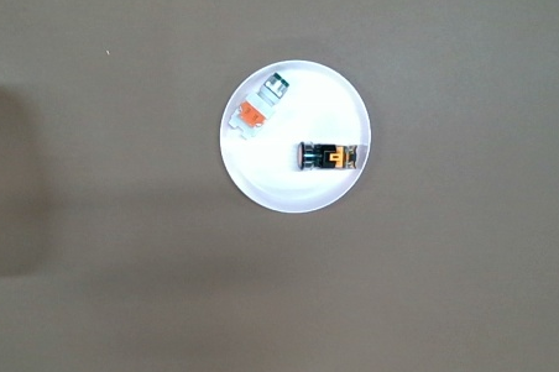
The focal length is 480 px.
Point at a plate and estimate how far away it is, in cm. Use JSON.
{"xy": [323, 110], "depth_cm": 59.4}
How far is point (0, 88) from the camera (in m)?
0.614
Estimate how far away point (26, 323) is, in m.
0.680
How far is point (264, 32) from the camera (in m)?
0.581
